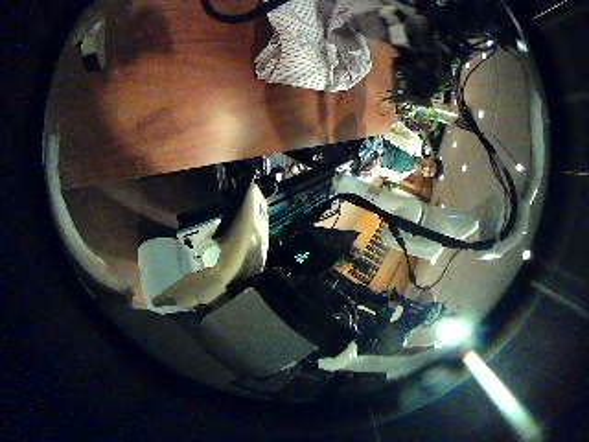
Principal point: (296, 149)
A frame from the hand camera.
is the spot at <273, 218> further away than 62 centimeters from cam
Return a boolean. False
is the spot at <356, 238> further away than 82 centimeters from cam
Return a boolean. False
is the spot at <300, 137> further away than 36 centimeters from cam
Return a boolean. False
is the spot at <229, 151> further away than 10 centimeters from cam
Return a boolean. True
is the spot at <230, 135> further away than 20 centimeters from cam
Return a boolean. False
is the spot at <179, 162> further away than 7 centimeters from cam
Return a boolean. True
